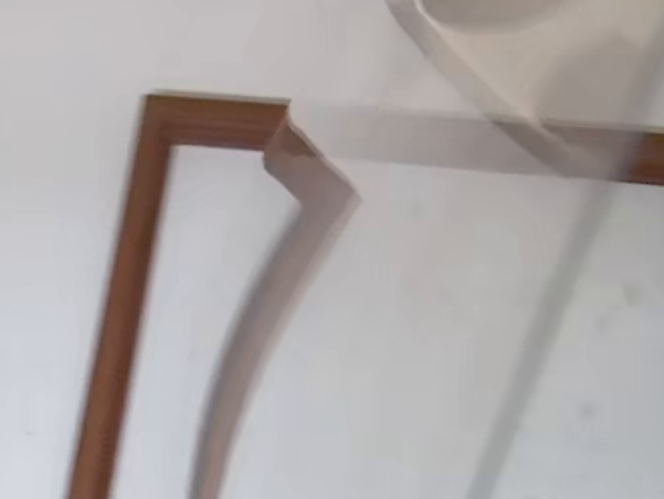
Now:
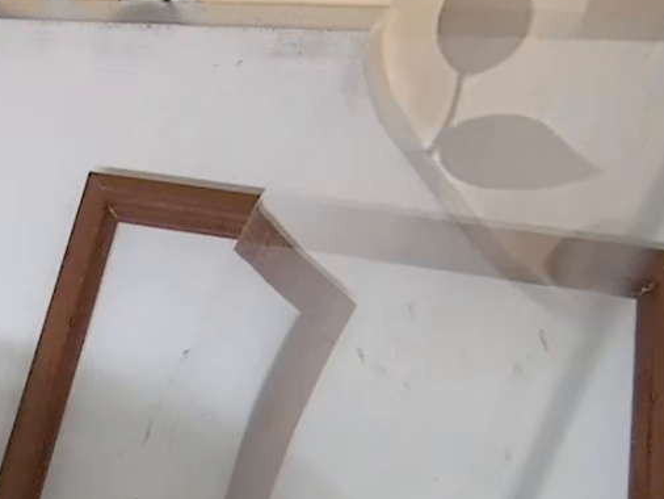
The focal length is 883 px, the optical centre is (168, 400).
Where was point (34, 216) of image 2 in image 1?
[106, 135]
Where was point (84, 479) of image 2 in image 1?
[162, 404]
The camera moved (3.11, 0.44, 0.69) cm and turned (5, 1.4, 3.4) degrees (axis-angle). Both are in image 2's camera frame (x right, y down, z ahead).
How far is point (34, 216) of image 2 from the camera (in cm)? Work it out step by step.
Same point in image 1: (106, 135)
Lens distortion: small, but non-square pixels can throw off triangulation
Estimated depth ≈ 54.2 cm
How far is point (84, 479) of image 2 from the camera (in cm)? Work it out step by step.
Same point in image 1: (162, 404)
Lens distortion: small
Without the rotation = (162, 404) rotated by (-5, -1.4, -3.4) degrees = (143, 482)
Shift in x = 143 - 84 = 59 px
Pixels from centre = 143 - 168 = -25 px
Depth = (focal length × move right - pixels from centre × move ahead) / shift = (883 × 3.11 - (-25) × 0.69) / 59 = (2746.13 - (-17.25)) / 59 = 2763.38 / 59 = 46.8 cm
